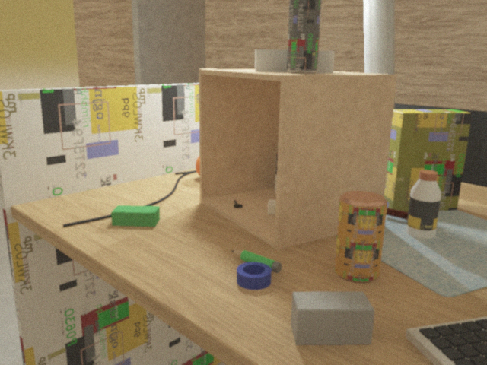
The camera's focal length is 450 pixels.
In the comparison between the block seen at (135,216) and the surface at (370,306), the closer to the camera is the surface at (370,306).
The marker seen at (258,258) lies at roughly 69 cm from the camera.
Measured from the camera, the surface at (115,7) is 519 cm away.
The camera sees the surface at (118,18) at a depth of 520 cm.
